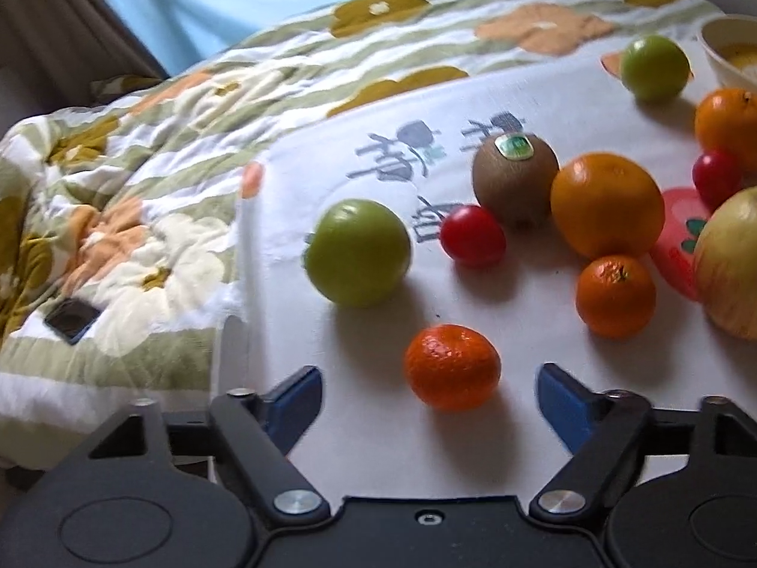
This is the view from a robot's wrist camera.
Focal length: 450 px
### If the kiwi were slid straight up to the top edge of the photo, would it still be in the right half?
yes

### Gust hitting the kiwi on its centre-facing side: would it move left or right in the photo?
right

